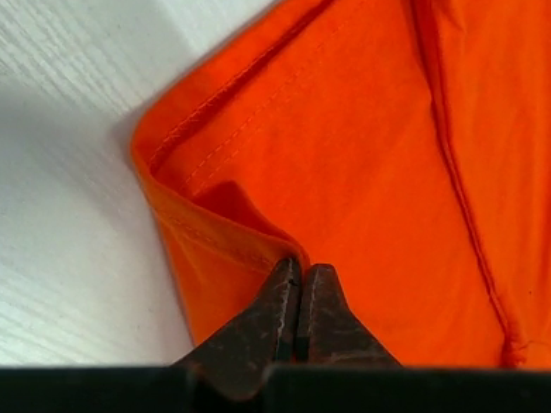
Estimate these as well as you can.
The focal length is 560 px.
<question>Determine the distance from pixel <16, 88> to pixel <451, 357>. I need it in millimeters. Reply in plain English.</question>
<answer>The estimated distance from pixel <451, 357> to pixel <16, 88> is 344 mm.</answer>
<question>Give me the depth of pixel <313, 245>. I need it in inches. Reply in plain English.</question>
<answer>The range from the camera to pixel <313, 245> is 9 in.</answer>
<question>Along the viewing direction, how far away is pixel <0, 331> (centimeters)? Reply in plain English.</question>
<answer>The depth of pixel <0, 331> is 16 cm.</answer>
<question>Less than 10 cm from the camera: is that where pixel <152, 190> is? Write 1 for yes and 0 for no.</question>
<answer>0</answer>
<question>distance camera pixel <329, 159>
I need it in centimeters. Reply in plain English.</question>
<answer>From the lens, pixel <329, 159> is about 22 cm away.</answer>
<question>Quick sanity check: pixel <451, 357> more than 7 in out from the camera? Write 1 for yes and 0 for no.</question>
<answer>1</answer>
